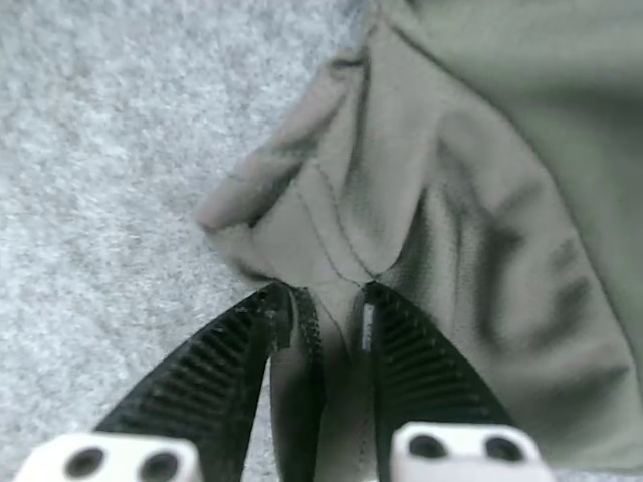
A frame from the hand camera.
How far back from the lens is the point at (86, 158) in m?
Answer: 0.104
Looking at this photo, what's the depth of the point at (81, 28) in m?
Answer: 0.091
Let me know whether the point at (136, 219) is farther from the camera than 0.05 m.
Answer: Yes
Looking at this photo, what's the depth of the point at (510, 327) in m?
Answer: 0.115
